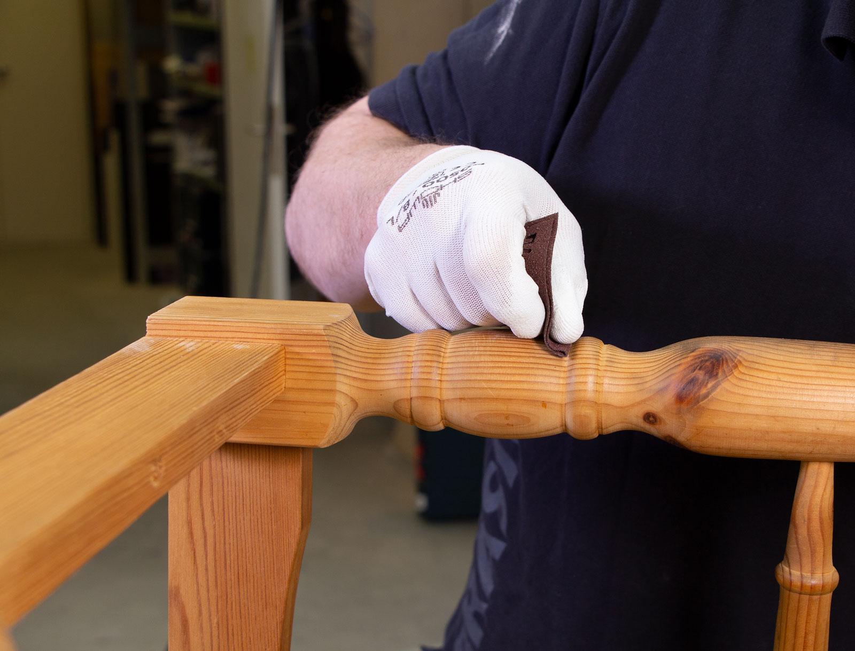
how wide would u say the white work glove is
Use cm.
Answer: 9.8 cm
From this vantage point, how far off is the brown sandpaper in cm?
Answer: 64.8 cm
How far off is the white work glove located at (473, 247) from the brown sandpaper located at (543, 271) in cm?
Answer: 3.8 cm
